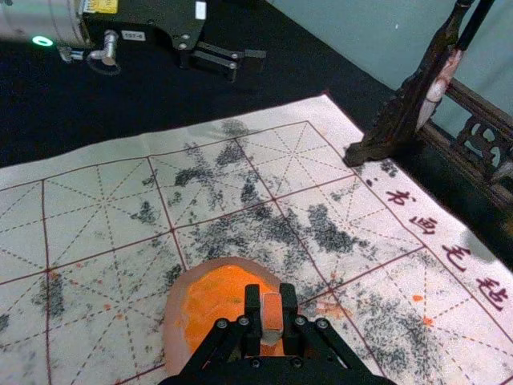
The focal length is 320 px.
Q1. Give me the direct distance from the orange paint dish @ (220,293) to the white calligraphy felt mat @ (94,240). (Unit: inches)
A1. 4.8

